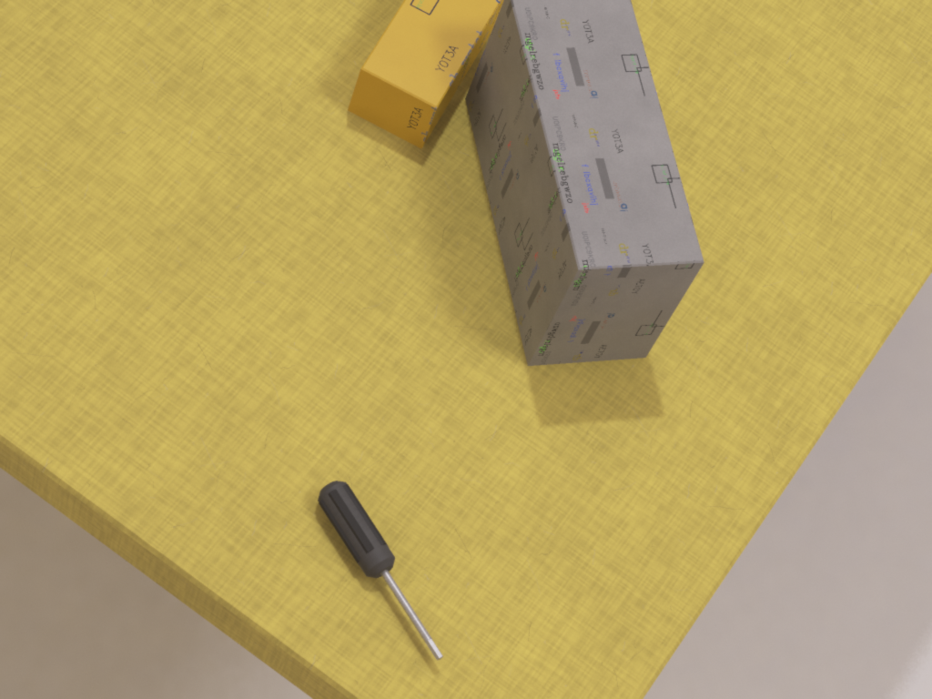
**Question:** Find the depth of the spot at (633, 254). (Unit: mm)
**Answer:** 1079 millimeters

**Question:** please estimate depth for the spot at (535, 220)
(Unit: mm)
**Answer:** 1123 millimeters

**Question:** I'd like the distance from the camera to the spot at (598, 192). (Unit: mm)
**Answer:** 1092 millimeters

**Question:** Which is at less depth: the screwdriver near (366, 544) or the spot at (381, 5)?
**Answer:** The screwdriver near (366, 544)

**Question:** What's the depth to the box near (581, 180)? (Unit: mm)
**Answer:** 1093 millimeters

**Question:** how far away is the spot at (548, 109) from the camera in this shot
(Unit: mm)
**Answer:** 1109 millimeters

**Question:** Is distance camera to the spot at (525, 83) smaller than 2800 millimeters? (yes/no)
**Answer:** Yes

